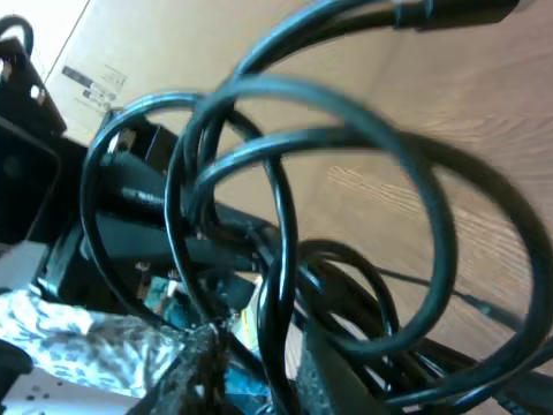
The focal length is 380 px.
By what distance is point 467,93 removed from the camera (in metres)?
0.566

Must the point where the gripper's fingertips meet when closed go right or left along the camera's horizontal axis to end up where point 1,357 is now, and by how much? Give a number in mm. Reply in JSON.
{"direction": "left", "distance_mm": 297}

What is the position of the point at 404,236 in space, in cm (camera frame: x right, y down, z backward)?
(18.1, 4.1, -53.1)

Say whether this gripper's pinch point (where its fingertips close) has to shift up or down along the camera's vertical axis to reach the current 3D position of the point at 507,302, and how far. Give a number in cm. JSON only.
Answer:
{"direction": "down", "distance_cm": 5.3}

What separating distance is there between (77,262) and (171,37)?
85.9 centimetres

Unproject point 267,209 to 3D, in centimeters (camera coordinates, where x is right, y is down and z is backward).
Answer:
(-2.3, 0.4, -96.4)

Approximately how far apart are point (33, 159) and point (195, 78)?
83.0cm

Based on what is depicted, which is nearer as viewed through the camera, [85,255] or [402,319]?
[85,255]

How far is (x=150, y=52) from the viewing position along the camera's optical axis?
0.891 metres

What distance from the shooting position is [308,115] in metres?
0.947

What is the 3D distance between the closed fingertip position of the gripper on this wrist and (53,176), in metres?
0.117

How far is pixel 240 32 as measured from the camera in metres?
0.900

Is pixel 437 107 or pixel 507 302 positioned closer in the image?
pixel 507 302

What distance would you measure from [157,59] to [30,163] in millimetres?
852

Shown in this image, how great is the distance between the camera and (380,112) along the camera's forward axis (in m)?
0.831

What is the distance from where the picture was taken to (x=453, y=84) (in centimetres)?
61.5

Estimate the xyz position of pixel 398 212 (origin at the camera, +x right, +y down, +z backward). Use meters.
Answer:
(0.185, 0.008, -0.575)

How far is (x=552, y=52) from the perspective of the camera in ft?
1.473

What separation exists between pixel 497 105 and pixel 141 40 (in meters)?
0.776

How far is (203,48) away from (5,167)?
2.810 feet

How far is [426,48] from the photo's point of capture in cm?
77.9

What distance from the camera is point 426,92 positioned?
68.3 centimetres

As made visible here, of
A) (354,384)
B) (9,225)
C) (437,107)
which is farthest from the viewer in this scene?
(437,107)

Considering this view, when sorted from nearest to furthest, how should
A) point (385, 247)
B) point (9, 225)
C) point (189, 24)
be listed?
1. point (9, 225)
2. point (385, 247)
3. point (189, 24)

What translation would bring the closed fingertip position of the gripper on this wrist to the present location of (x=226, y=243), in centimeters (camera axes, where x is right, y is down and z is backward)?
(-1.7, -2.1, -4.8)

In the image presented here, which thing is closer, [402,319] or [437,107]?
[402,319]

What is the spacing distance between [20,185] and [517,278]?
38.9 centimetres
